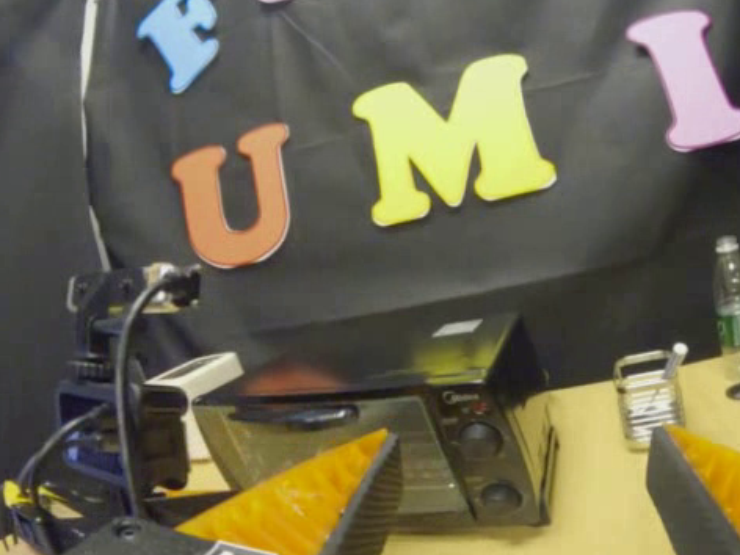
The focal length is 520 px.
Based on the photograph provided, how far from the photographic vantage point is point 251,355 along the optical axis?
1101 millimetres

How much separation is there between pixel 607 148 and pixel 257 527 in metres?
0.86

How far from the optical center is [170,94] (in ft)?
3.82

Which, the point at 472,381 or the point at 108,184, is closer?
the point at 472,381

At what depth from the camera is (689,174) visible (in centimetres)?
71.2

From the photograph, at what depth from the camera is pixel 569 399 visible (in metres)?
0.69

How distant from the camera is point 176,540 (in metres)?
0.08

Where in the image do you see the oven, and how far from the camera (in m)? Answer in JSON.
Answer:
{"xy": [433, 417], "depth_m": 0.407}

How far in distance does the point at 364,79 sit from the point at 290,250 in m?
0.42

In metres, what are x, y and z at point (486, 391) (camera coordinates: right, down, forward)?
(0.090, 0.105, 0.388)

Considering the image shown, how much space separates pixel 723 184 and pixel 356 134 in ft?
2.31

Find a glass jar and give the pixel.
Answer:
(649,399)

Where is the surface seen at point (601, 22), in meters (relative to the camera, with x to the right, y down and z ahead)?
(0.402, -0.545, 0.754)

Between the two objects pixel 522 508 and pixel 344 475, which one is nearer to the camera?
pixel 344 475

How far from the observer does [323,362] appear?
1.861 feet

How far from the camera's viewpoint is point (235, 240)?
3.593ft

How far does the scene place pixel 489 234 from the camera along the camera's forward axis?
2.873 ft

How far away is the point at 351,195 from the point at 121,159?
2.396 ft

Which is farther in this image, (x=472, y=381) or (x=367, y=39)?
(x=367, y=39)

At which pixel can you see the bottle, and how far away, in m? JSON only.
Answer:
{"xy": [737, 309], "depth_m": 0.514}
